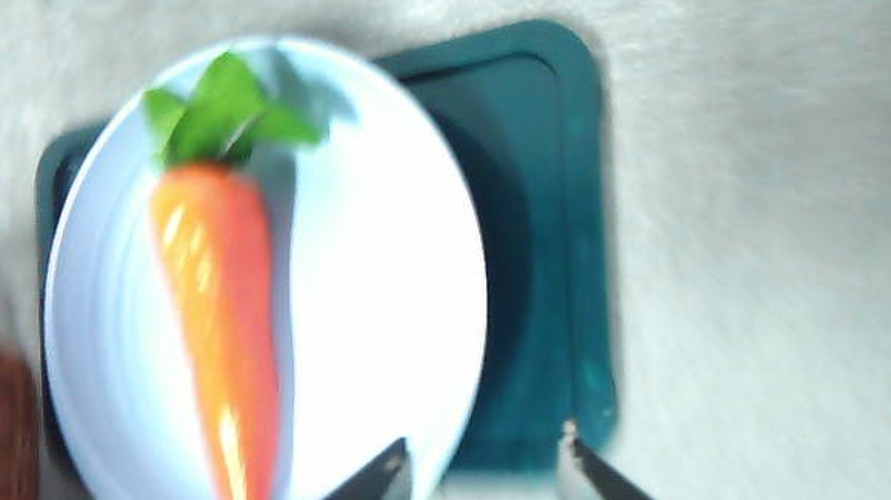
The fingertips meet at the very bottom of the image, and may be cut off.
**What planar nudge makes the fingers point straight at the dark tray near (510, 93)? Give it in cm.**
1 cm right; 6 cm up

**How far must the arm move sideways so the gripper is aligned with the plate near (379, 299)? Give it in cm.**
4 cm left

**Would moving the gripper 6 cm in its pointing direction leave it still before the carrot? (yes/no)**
yes

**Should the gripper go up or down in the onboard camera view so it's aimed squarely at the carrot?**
up

